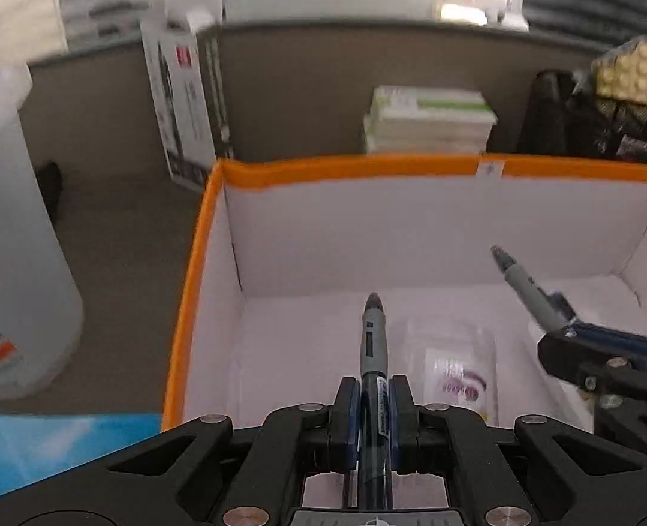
From the viewpoint of this photo, the surface at column 286, row 285 is 28 cm away.
The surface at column 336, row 330 has a depth from the camera of 27 cm.
The camera sees the surface at column 169, row 454 at a depth of 8 cm.
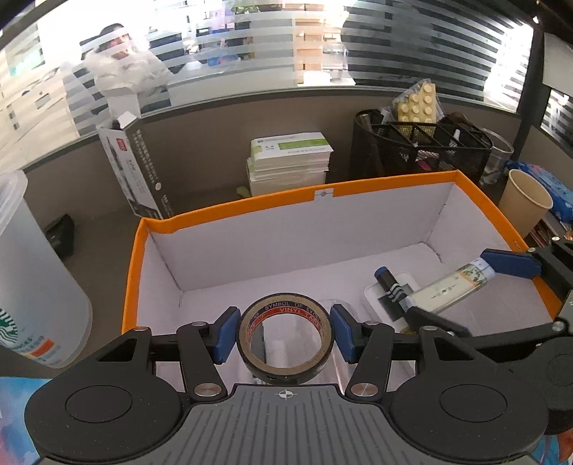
From the viewpoint of this photo, the surface at column 93, row 331 is 23 cm away.
The surface at column 83, row 337 has a depth from the camera of 22 cm.
The camera sees the surface at column 88, row 318 at a depth of 23 cm.
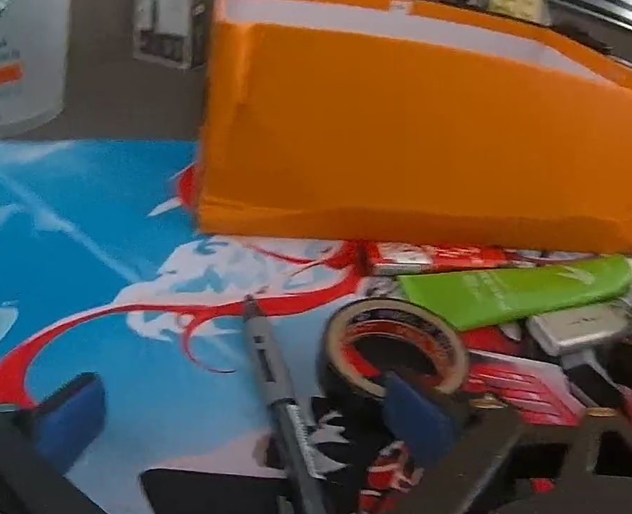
From the viewpoint of this photo, the surface at column 236, row 512 is 14 cm away.
The surface at column 127, row 408 has a depth from the camera of 16 cm.
The camera sees the surface at column 355, row 72 at a depth of 22 cm.
